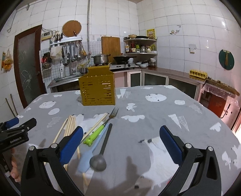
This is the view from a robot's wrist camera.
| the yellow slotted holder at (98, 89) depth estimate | 37.9 cm |
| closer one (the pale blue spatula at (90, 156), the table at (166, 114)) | the pale blue spatula |
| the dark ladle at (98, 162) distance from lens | 15.3 cm |
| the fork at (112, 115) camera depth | 32.9 cm |
